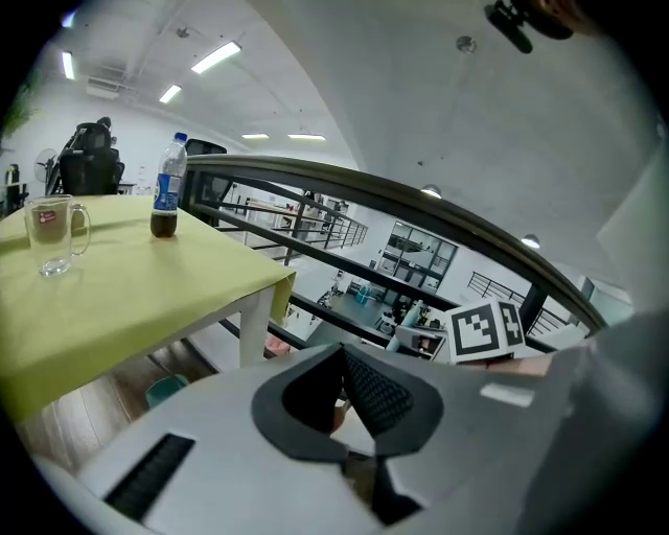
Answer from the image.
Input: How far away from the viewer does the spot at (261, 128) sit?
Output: Looks like 3550 millimetres.
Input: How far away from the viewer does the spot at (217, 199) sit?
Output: Looks like 994 millimetres.
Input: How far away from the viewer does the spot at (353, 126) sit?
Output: Looks like 1804 millimetres.
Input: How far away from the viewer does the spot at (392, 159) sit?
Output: Looks like 3502 millimetres.
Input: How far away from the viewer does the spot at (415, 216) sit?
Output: Looks like 340 millimetres.
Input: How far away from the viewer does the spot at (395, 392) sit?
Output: Looks like 60 millimetres.
